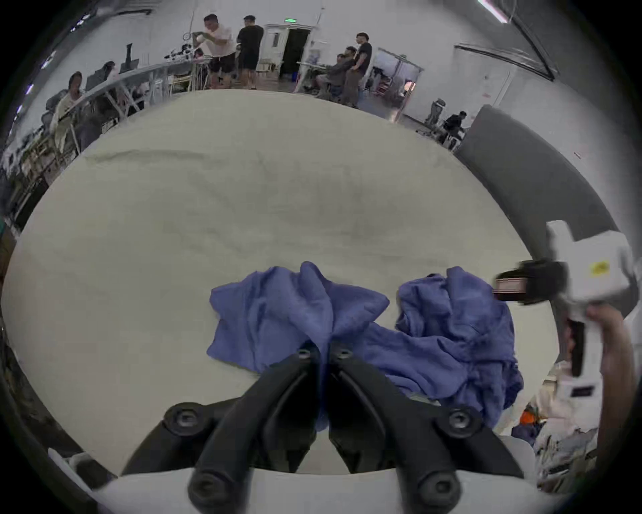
**Question:** Depth reading at the point at 182,280?
**Answer:** About 164 millimetres.

**Question:** For this image, is the camera closer to the point at 223,210 or not, when compared with the point at 472,207? Write 1 for yes and 0 for no.
**Answer:** 1

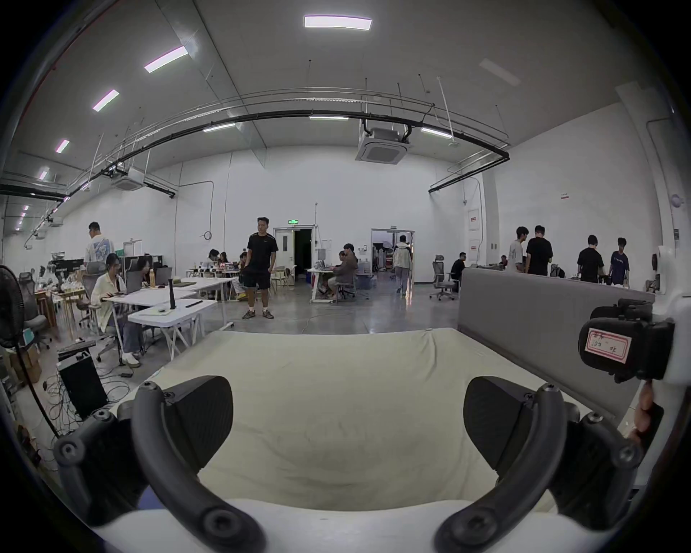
**Question:** Depth reading at the point at 453,339?
**Answer:** About 1314 millimetres.

**Question:** For this image, is the camera closer to the point at 276,410 or not, when compared with the point at 256,304? Write 1 for yes and 0 for no.
**Answer:** 1

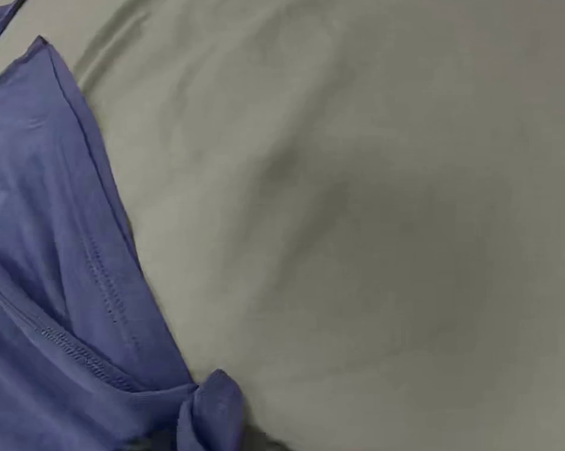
**Question:** Depth reading at the point at 279,137?
**Answer:** About 155 millimetres.

**Question:** For this image, is the camera closer to the point at 104,316 or not, when compared with the point at 365,69? Write 1 for yes and 0 for no.
**Answer:** 1

